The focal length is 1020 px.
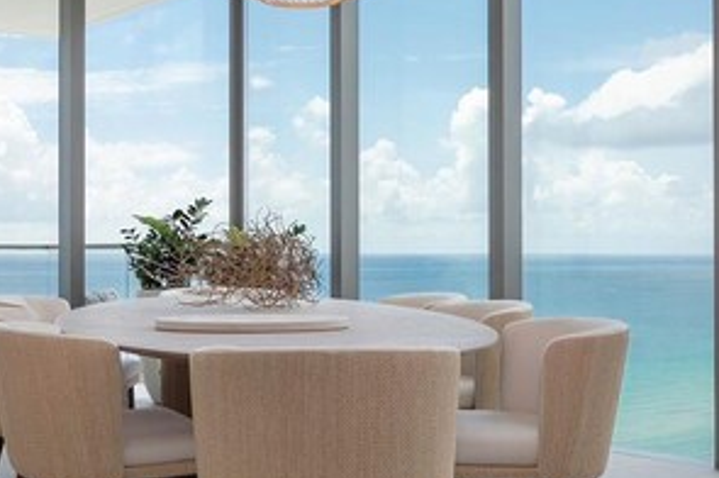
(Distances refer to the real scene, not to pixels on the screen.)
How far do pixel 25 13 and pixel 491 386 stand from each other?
3958 mm

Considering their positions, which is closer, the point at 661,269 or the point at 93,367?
the point at 93,367

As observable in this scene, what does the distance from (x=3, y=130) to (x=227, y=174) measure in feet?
5.48

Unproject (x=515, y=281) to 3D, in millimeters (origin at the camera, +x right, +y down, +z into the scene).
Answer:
(810, 225, 5478)

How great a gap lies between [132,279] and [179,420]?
391 centimetres

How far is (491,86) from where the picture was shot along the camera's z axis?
17.9 feet

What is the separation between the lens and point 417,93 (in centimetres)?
1277

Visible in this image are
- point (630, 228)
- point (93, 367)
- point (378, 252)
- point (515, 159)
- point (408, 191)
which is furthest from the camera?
point (630, 228)

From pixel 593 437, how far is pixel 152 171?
4.69m

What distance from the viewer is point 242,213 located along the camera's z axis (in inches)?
273

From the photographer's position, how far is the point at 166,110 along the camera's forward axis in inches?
267

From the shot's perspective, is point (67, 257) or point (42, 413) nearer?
point (42, 413)

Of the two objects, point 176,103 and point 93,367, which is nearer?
point 93,367

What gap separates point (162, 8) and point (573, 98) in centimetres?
701

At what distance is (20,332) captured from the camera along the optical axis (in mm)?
2377

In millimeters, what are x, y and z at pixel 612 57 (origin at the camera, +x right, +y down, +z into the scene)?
(3133, -2263, 13153)

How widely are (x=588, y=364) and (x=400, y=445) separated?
0.69 meters

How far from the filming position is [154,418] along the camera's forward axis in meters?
2.80

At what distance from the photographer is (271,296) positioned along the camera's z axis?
3.30 meters

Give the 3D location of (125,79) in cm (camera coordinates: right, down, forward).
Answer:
(-153, -104, 657)

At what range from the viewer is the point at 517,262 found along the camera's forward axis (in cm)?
550

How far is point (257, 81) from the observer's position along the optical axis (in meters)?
7.15

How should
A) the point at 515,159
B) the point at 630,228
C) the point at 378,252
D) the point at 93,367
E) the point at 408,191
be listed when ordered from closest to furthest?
the point at 93,367
the point at 515,159
the point at 378,252
the point at 408,191
the point at 630,228
